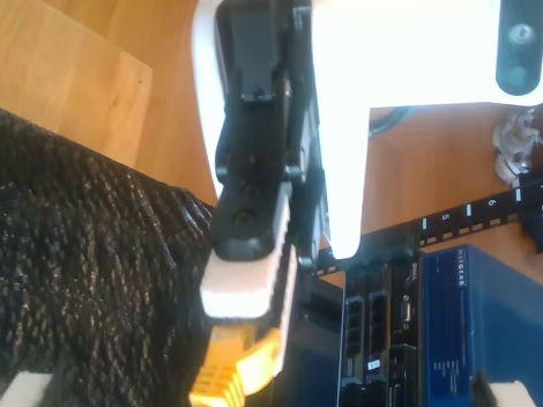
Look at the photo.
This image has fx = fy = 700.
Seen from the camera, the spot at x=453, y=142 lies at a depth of 2.812 m.
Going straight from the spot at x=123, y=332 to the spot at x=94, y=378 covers 0.043 m.
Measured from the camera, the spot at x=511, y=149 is 2.950 m away.
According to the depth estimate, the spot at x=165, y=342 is 0.599 m from the camera.
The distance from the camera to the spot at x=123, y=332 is 0.572 m.
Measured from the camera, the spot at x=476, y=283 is 0.560 m away.
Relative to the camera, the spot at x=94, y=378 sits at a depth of 0.549 m.
